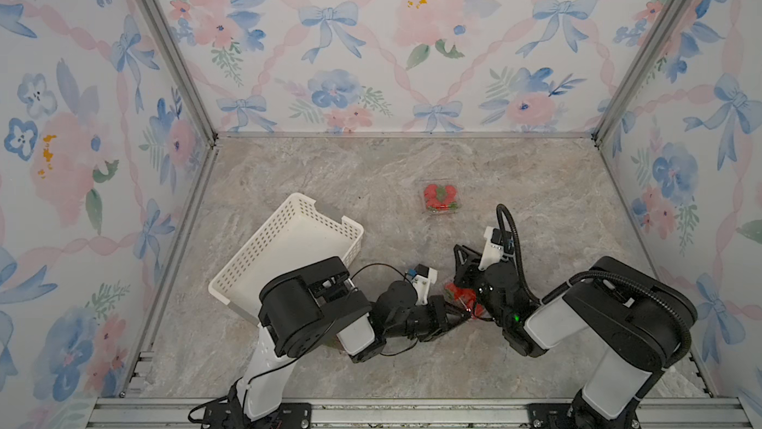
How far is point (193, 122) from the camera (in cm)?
118.7
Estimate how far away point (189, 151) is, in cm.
117.9
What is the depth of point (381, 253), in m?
0.986
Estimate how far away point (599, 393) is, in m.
0.651
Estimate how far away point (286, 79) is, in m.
1.120
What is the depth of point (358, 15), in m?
0.985
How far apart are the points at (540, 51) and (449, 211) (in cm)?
47.5
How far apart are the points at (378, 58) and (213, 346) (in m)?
0.778
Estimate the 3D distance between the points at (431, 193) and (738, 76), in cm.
66.8
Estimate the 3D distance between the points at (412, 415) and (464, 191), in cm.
55.6
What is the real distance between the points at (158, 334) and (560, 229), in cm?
97.1
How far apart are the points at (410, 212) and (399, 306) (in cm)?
37.2
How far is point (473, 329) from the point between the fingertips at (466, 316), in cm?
3.7
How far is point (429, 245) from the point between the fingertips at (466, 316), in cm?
19.7
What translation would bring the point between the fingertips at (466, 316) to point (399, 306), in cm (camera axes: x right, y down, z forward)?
-14.9, -6.6, -14.4
